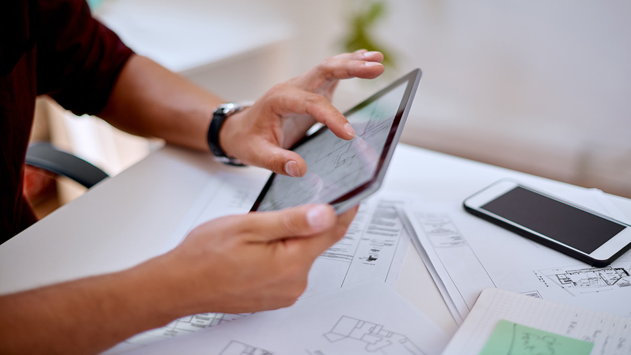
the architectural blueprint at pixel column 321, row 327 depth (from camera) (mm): 392
